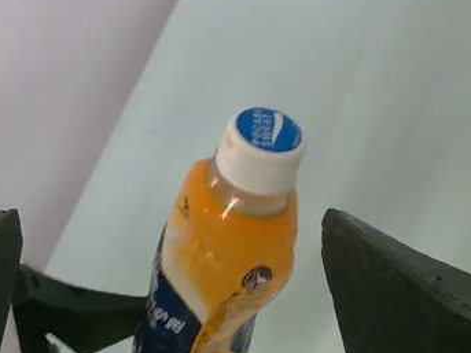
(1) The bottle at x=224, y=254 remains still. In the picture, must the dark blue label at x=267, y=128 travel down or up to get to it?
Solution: Down.
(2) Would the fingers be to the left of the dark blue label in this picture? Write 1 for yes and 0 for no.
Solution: 1
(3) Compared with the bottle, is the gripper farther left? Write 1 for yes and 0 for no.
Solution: 1
